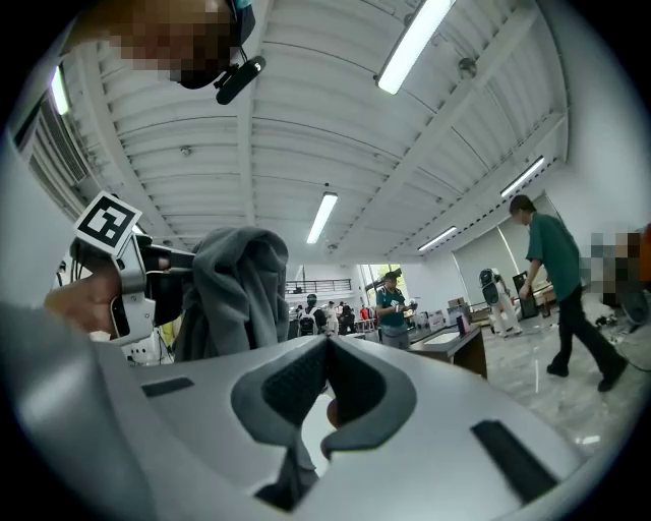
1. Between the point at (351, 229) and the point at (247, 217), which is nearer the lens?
point at (247, 217)
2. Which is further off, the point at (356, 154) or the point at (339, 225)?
point at (339, 225)
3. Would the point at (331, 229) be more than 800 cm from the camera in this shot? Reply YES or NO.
NO
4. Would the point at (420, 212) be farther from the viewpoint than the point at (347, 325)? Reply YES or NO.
NO
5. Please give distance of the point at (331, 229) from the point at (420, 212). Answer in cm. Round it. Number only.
201
